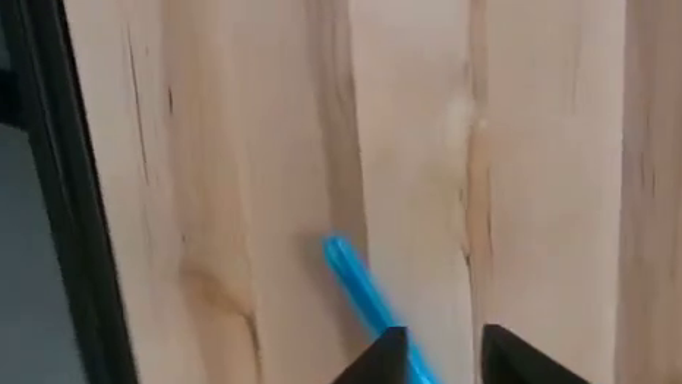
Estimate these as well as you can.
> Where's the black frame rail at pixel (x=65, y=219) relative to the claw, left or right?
left
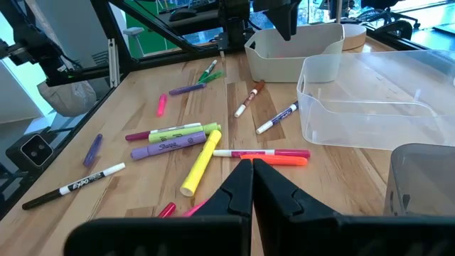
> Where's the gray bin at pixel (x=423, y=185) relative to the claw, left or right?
right
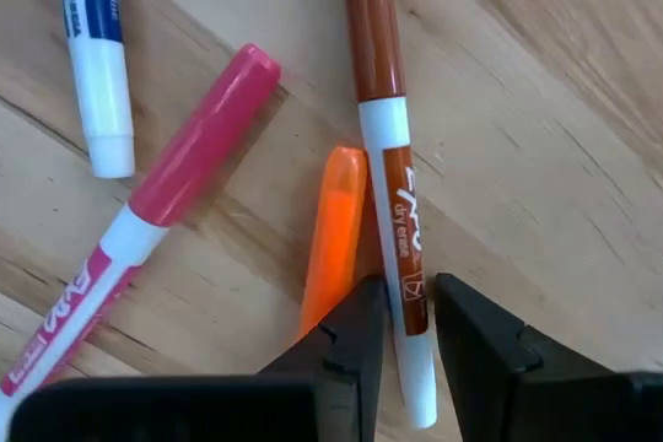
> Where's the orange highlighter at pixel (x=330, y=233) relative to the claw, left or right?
left
